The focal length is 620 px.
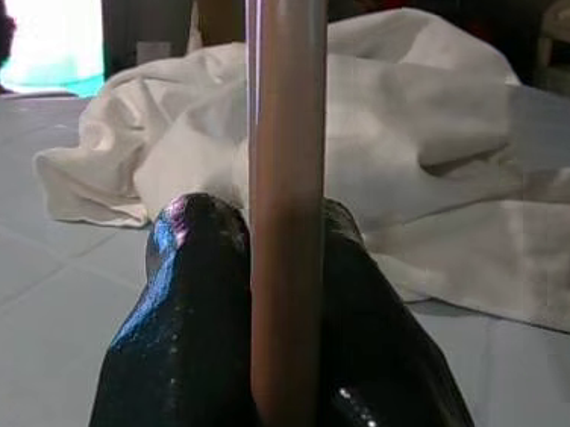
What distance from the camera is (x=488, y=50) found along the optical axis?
42.4cm

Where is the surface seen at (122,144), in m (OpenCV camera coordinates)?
(-0.117, -0.050, 0.429)

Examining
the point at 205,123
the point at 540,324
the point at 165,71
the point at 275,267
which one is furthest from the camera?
the point at 165,71

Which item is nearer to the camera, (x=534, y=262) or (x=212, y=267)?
(x=212, y=267)

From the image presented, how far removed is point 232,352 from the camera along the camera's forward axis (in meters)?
0.061

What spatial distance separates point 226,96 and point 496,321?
21.2cm

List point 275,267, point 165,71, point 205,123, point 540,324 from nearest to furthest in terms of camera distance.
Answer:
point 275,267, point 540,324, point 205,123, point 165,71

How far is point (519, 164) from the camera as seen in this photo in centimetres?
39.2

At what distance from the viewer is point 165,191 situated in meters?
0.373

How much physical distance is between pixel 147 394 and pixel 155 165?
348 millimetres

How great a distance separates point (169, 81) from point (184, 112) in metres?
0.098

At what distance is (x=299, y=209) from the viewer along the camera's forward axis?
2.28 inches

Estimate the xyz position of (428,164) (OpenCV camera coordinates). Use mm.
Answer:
(75, -26, 335)

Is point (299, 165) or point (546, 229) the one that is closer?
point (299, 165)

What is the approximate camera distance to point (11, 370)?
0.257 m

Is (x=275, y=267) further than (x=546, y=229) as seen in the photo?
No

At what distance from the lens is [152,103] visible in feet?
1.514

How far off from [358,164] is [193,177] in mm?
99

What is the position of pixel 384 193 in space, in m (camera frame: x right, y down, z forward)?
(0.050, -0.011, 0.321)

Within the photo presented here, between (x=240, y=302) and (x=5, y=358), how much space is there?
23.7cm

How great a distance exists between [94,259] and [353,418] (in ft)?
1.051

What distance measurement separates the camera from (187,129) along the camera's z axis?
389 mm

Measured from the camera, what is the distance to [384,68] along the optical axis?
0.377 meters
